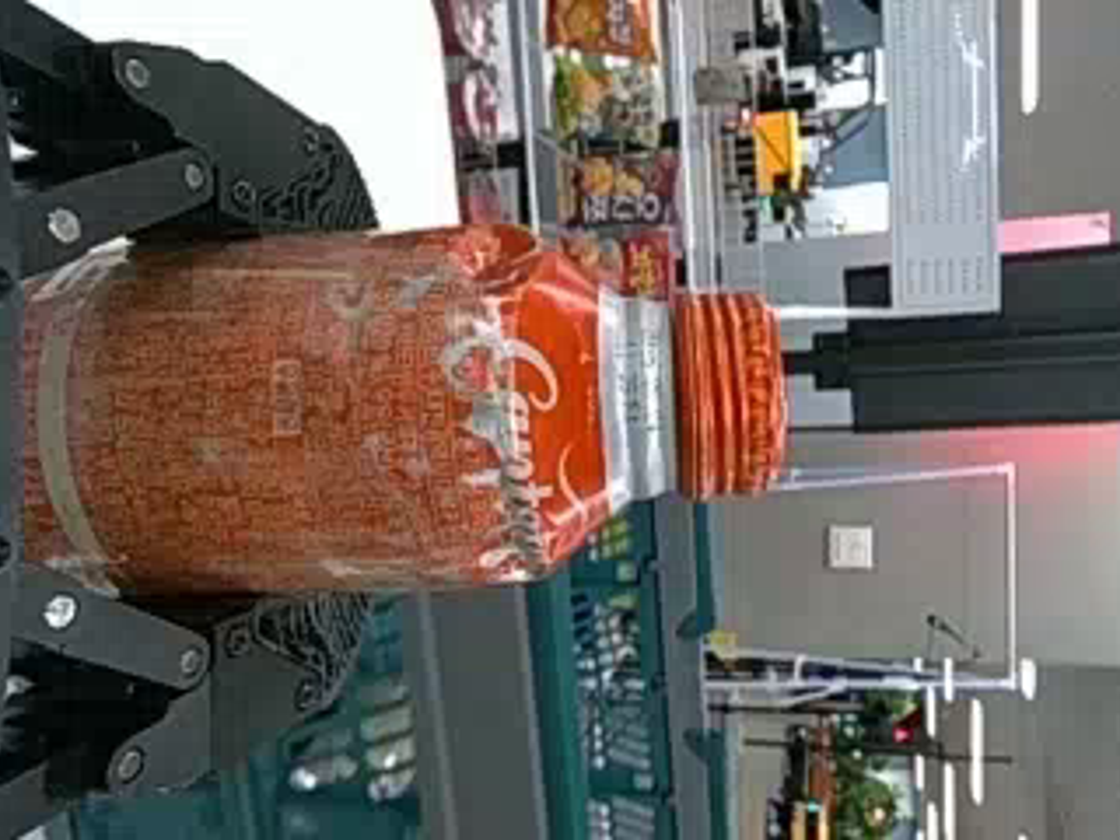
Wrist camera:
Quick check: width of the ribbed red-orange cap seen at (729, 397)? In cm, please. Close to 1.9 cm.
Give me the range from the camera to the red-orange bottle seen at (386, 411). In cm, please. It's about 11.5 cm away.
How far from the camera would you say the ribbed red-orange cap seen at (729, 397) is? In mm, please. Maybe 130 mm.
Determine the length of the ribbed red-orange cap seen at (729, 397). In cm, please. Around 3.6 cm, longest side.
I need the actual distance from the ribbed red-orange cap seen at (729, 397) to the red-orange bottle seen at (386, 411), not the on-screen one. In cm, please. Approximately 5.6 cm.
